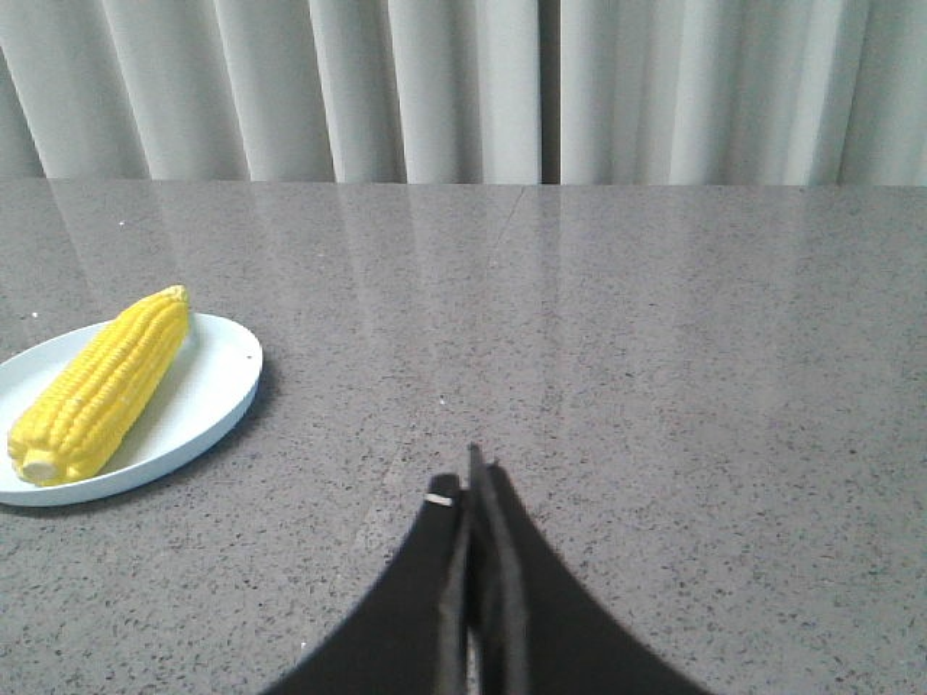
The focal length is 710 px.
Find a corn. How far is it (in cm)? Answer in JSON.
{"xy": [65, 437], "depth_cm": 36.9}
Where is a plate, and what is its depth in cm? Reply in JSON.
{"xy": [207, 390], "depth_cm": 45.8}
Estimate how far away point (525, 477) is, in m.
0.37
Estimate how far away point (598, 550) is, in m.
0.33
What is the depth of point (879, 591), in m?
0.30
